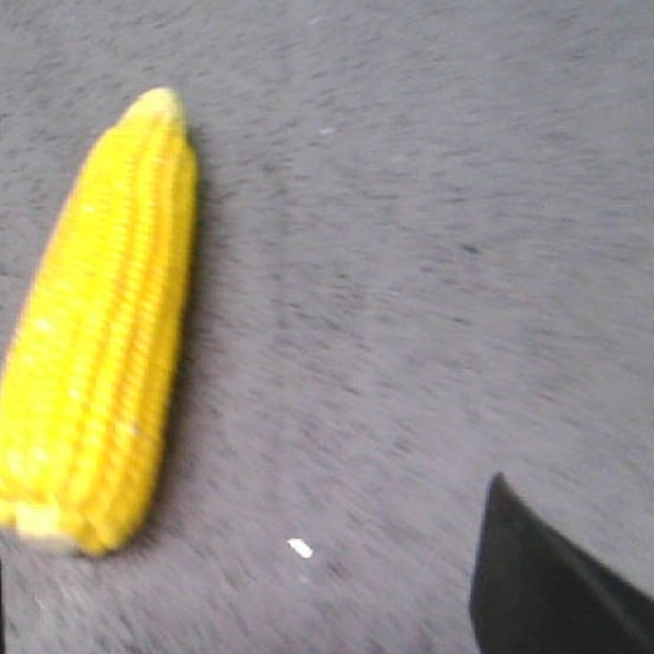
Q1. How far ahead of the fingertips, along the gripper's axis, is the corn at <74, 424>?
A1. 11.5 centimeters.

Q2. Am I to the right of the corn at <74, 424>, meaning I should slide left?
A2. Yes.

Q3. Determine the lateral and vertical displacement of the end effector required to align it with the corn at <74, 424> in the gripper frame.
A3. Left by 4.2 centimeters, then down by 3.3 centimeters.

